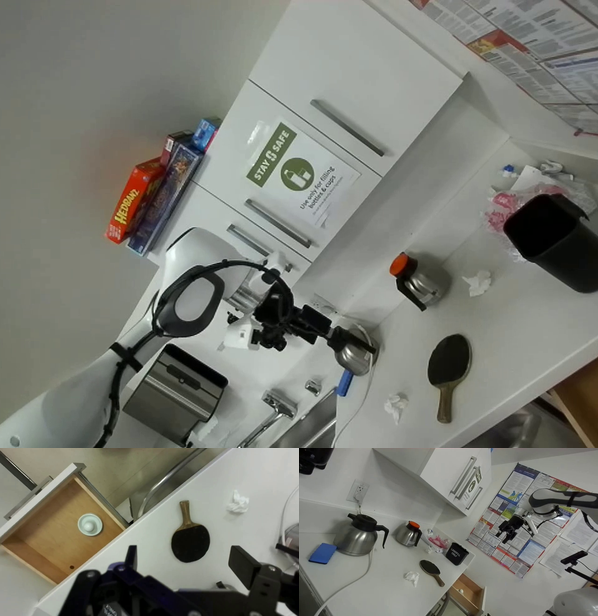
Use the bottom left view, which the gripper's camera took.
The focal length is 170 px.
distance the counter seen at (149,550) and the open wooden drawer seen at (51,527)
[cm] I get 42.5 centimetres.
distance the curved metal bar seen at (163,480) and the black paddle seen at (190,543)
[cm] I get 27.1 centimetres.
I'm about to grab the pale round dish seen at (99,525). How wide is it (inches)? My estimate is 4.1 inches.
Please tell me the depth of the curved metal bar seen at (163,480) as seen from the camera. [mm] Approximately 685 millimetres.
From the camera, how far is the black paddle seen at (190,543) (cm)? Close to 65.2 centimetres.
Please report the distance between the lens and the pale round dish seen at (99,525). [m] Looks like 0.746 metres.
